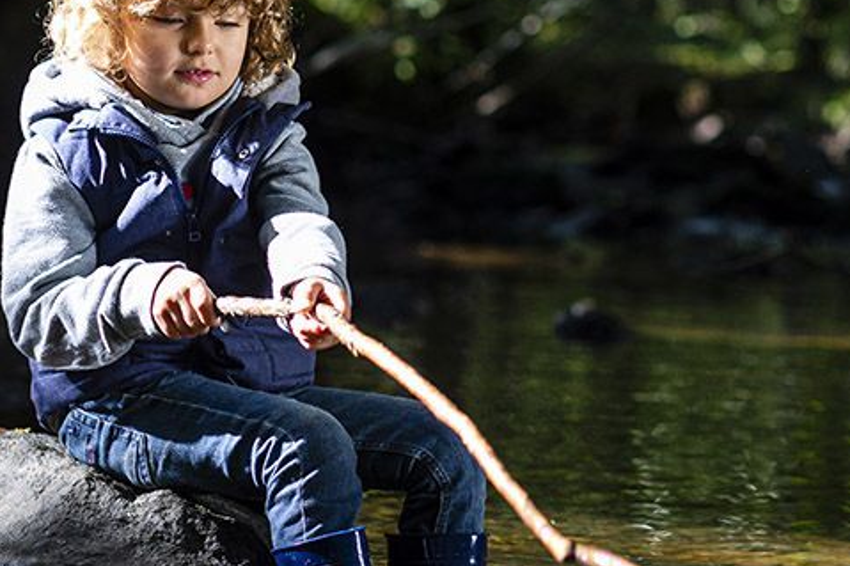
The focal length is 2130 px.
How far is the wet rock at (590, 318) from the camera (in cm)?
1034.4
